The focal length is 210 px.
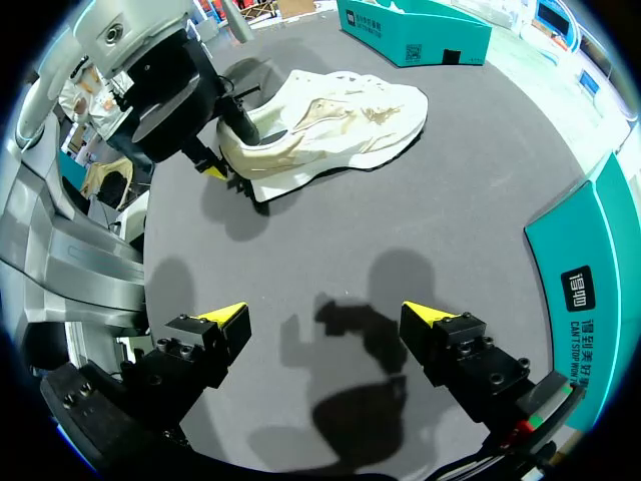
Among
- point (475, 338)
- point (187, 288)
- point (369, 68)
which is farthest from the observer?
point (369, 68)

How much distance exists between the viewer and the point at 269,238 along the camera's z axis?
262 mm

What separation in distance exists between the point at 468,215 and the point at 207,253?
0.356 meters

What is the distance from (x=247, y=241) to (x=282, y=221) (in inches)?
2.12

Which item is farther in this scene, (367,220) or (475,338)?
(367,220)

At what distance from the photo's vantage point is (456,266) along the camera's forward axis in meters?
0.209

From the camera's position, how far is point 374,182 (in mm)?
262

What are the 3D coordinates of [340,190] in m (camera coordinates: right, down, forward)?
(0.019, -0.050, 0.266)

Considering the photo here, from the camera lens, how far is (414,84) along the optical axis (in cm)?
31.7

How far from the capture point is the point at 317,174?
280 mm

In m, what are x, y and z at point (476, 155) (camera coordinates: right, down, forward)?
(0.229, -0.113, 0.247)

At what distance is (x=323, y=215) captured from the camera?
25.9 centimetres

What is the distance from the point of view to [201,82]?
11.4cm

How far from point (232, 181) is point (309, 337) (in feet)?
0.820

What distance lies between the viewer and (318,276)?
0.236 metres

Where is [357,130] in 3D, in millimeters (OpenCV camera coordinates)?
(37, -114, 222)

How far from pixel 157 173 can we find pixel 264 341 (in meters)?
0.441

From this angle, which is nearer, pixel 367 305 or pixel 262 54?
pixel 367 305

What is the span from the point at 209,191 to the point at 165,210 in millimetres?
118

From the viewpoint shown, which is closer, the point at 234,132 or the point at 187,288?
the point at 234,132

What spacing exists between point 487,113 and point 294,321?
18.67 inches

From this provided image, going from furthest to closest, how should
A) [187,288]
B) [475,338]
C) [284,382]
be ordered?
[187,288] → [284,382] → [475,338]

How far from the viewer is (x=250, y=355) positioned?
216 mm
